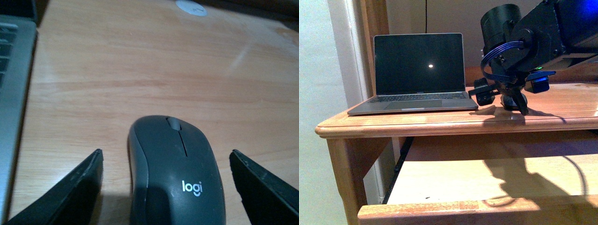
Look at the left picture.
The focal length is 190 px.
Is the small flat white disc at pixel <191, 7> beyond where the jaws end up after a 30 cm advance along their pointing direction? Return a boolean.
True
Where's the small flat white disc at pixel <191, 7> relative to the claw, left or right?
Right.
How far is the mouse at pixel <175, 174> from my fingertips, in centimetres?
1.5 cm.
